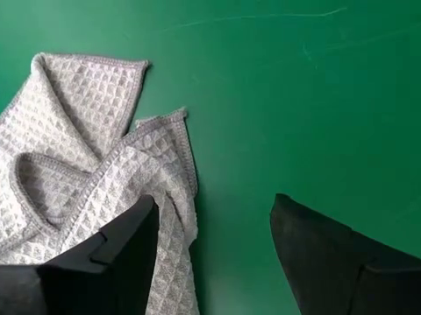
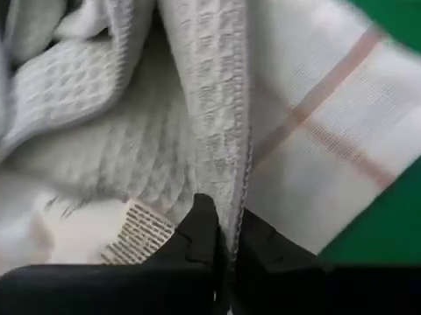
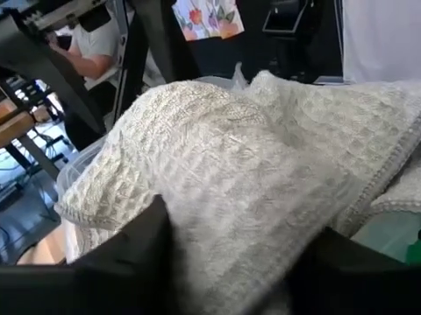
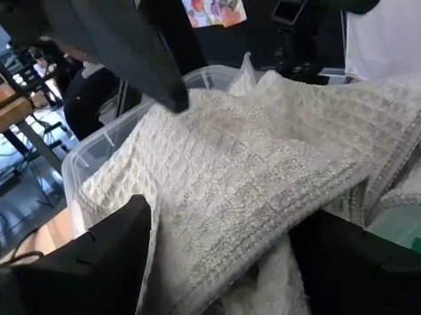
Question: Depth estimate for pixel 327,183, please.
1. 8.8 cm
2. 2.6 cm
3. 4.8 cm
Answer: 1

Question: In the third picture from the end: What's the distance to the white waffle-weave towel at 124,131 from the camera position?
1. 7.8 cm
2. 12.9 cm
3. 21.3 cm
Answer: 2

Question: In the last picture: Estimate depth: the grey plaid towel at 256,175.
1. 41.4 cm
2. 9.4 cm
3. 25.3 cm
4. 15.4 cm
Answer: 2

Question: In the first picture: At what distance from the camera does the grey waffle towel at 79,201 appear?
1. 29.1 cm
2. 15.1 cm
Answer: 2

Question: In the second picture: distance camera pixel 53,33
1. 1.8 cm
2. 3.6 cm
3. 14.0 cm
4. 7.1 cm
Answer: 3

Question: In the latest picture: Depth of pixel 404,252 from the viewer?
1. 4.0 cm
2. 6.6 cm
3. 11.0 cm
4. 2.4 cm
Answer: 2

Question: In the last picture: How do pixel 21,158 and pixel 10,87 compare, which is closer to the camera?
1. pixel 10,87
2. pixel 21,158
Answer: 1

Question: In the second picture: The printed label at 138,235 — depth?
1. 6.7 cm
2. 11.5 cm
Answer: 2

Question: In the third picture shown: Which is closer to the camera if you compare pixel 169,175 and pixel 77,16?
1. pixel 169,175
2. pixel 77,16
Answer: 1

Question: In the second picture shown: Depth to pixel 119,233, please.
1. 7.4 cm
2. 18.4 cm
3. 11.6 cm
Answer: 3

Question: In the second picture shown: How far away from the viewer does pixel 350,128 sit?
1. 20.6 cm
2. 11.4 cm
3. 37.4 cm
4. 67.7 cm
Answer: 2

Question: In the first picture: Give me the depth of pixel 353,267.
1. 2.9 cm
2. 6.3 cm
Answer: 2

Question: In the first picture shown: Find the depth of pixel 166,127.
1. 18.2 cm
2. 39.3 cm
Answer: 1

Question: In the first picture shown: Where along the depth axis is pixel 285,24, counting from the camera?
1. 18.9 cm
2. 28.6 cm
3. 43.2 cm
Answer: 1

